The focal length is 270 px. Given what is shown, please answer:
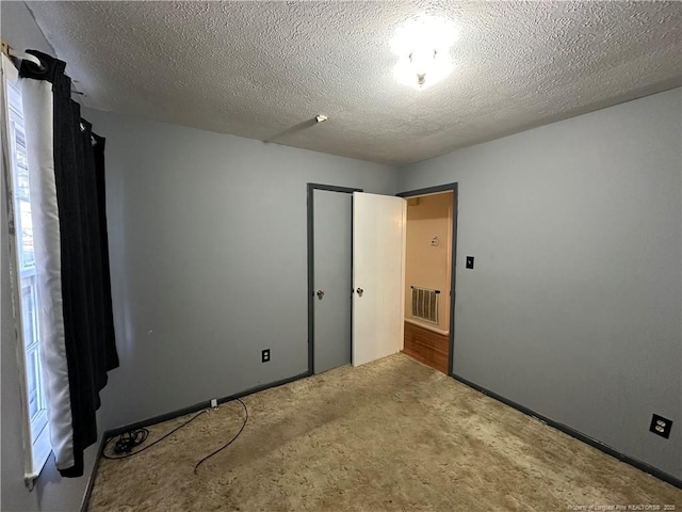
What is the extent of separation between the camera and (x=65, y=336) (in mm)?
1056

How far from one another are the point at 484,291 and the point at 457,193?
3.37 ft

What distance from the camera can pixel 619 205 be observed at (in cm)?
183

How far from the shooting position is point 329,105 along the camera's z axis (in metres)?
1.83

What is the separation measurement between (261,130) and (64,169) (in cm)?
145

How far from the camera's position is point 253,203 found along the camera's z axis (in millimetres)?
2512

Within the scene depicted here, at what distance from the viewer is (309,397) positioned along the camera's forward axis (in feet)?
8.39

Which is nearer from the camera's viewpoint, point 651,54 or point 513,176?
point 651,54

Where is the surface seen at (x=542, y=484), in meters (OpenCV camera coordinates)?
(1.23, 1.39, 1.66)

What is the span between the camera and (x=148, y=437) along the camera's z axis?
6.66 feet

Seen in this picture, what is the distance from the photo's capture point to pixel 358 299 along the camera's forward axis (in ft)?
10.3

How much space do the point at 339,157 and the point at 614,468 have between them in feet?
10.9

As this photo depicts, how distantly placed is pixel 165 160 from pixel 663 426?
3849 mm

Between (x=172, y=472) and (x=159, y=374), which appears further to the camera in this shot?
(x=159, y=374)

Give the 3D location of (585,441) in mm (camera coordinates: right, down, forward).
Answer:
(1804, 1363, 2010)

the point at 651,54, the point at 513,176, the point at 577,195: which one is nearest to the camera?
the point at 651,54

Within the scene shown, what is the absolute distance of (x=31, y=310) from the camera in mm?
1175

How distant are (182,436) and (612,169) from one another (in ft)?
11.8

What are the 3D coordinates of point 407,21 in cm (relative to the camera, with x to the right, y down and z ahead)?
(27, -95, 111)

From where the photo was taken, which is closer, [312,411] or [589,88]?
[589,88]

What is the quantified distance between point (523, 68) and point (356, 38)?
0.91 meters

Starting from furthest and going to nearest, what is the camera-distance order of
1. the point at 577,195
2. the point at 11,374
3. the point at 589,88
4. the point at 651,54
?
the point at 577,195 → the point at 589,88 → the point at 651,54 → the point at 11,374

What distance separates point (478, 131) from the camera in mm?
2297
